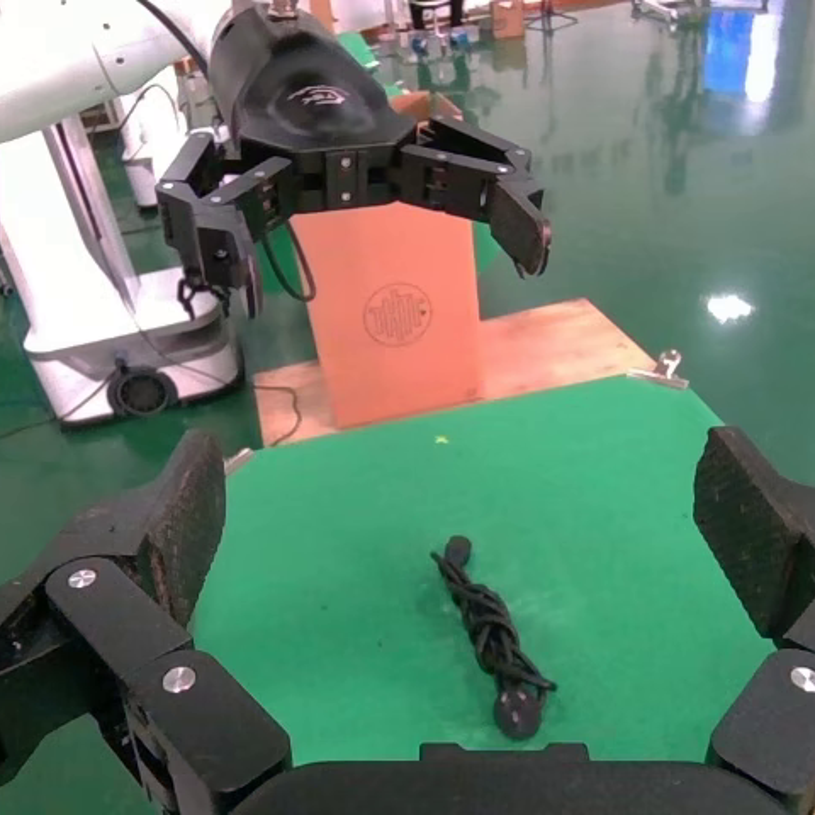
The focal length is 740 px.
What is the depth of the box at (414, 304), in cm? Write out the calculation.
Physical size ≈ 34.9 cm
Endpoints: (311, 323), (476, 293)
Apparent size = sqrt((476 - 311)^2 + (323 - 293)^2) = 168 px
Distance = focal length * physical size / apparent size = 740 * 34.9 / 168 = 153.7 cm
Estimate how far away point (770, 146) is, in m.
2.68
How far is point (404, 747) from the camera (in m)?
0.53
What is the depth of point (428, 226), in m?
1.45
